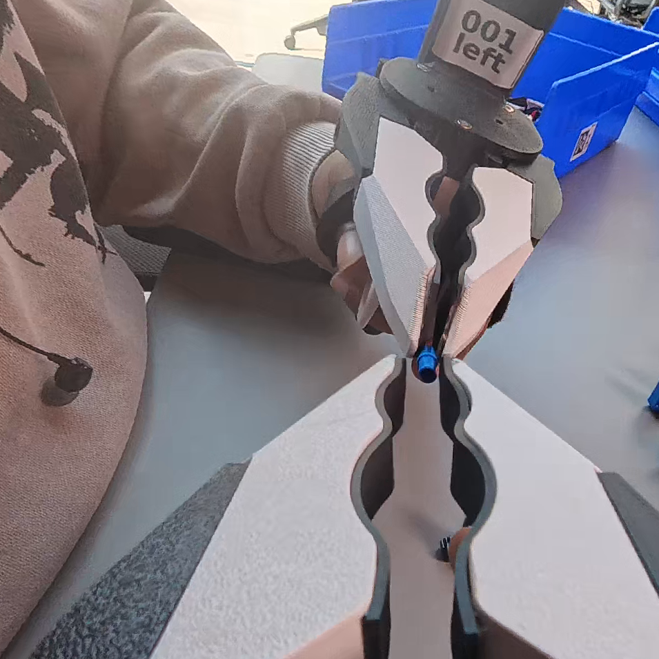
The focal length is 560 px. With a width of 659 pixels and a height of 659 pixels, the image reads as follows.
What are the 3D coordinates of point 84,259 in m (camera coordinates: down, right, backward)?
(-0.028, -0.111, -0.298)

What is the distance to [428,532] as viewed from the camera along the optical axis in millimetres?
228

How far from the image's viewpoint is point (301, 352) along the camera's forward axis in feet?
1.057

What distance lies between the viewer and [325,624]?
0.213 ft

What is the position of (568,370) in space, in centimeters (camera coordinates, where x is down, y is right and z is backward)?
(2.6, 14.6, -31.5)

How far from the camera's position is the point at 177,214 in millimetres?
374

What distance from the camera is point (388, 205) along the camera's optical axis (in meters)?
0.177

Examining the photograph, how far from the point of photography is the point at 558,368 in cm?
31.6

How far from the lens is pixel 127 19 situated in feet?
1.265

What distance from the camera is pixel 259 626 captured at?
67mm

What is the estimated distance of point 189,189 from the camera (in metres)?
0.360

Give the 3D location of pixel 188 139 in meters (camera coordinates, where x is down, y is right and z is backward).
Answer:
(-0.104, -0.075, -0.365)
